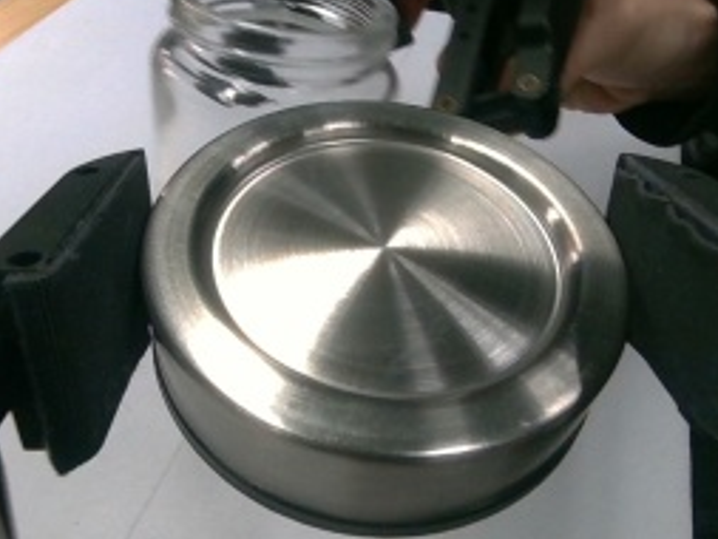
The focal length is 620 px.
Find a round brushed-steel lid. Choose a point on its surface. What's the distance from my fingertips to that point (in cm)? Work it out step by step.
Where the fingertips would meet: pixel (368, 223), depth ≈ 10.8 cm
Round brushed-steel lid: pixel (384, 273), depth ≈ 9.2 cm
Ahead = object depth − fingertip depth = 9.2 − 10.8 = -1.6 cm
Right of the fingertips ≈ 0.2 cm
Down from the fingertips ≈ 0.8 cm
Straight-line distance = √(ahead² + right² + down²) = √((-1.6)² + 0.2² + 0.8²) = 1.8 cm
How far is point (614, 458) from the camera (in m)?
0.257
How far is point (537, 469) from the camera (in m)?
0.087
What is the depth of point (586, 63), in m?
0.218
